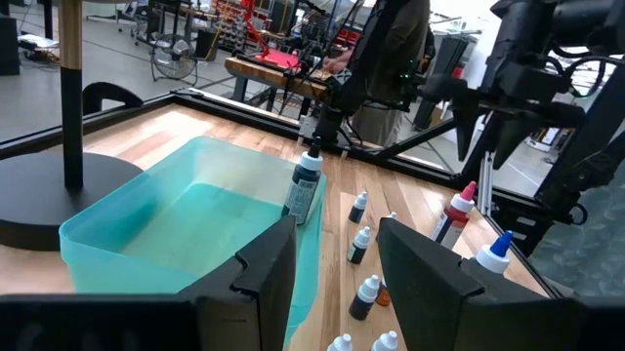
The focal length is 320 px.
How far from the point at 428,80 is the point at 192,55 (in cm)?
335.8

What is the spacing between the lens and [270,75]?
1119mm

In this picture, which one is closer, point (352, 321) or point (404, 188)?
point (352, 321)

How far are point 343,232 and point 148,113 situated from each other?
0.480m

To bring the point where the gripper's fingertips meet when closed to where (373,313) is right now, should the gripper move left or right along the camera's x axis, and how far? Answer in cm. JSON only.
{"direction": "right", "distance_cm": 5.1}

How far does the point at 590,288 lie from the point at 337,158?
0.841m

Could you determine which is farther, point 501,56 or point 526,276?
point 526,276

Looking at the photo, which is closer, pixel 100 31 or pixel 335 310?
pixel 335 310

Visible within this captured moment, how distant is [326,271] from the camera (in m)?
0.373

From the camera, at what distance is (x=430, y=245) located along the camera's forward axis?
8.2cm

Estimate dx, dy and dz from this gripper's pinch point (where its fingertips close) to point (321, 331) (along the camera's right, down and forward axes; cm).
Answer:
(-0.4, 12.4, 18.5)

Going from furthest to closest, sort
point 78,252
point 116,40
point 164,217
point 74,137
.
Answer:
1. point 116,40
2. point 164,217
3. point 74,137
4. point 78,252

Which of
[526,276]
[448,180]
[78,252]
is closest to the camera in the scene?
[78,252]

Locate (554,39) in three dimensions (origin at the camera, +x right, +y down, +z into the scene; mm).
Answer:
(280, -163, 366)

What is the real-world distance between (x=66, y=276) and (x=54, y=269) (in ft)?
0.043

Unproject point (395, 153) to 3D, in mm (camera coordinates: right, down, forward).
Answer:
(196, -61, 768)

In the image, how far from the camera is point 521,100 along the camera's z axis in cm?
39.1

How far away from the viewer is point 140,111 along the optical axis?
2.072ft

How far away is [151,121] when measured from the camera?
0.620 meters

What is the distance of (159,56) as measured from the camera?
325.8 cm

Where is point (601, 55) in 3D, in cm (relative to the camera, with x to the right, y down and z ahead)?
(31.7, -13.7, 34.7)

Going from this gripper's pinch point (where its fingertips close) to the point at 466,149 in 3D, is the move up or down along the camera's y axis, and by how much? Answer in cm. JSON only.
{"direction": "up", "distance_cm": 5.9}

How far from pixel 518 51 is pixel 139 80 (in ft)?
10.064

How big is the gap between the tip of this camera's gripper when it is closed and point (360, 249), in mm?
292

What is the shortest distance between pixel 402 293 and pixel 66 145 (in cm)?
35.1

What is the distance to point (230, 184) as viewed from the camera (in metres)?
0.462

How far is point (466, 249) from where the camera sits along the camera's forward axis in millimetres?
525
